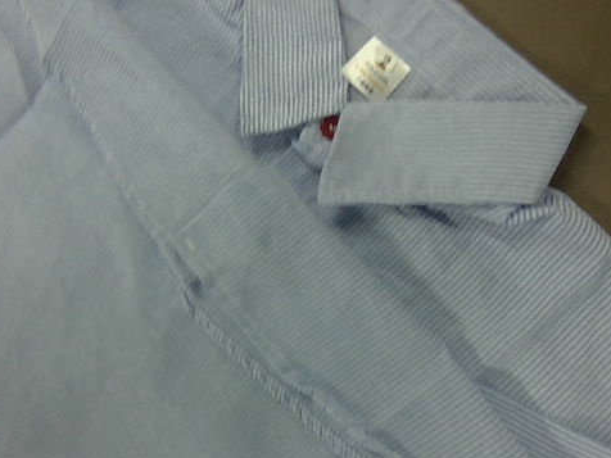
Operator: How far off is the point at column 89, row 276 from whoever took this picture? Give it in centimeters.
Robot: 32.3cm
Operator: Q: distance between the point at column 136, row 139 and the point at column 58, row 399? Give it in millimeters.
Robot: 150mm
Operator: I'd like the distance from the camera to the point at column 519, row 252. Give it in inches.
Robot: 10.3in
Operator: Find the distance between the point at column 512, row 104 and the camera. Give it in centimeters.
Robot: 25.2cm
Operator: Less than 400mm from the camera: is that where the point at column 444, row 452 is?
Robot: yes
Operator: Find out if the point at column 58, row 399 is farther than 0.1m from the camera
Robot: yes
